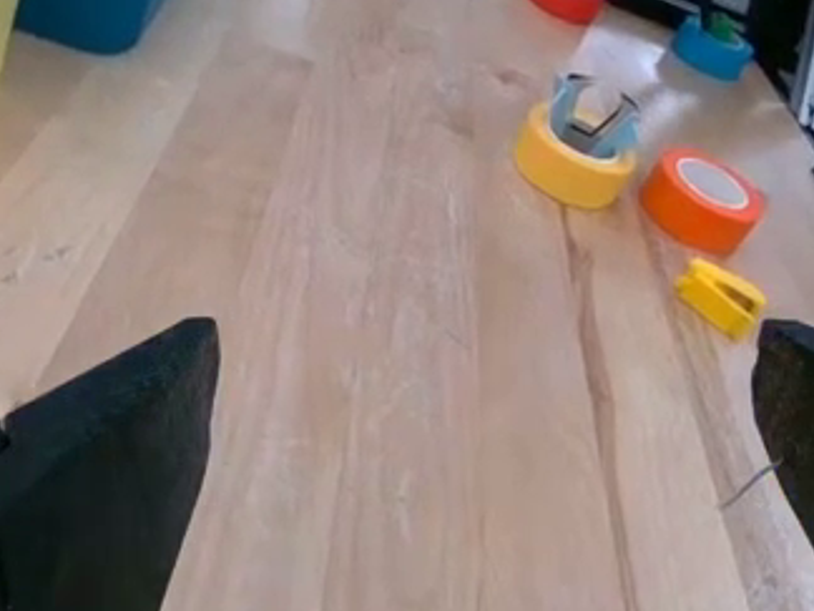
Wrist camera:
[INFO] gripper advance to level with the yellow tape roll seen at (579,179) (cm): 30
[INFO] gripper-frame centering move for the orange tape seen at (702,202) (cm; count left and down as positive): -14, 9
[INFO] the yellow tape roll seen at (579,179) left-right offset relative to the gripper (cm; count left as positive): -8
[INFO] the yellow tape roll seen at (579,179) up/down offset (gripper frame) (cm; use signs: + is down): 7
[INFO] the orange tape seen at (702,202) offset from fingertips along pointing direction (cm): 30
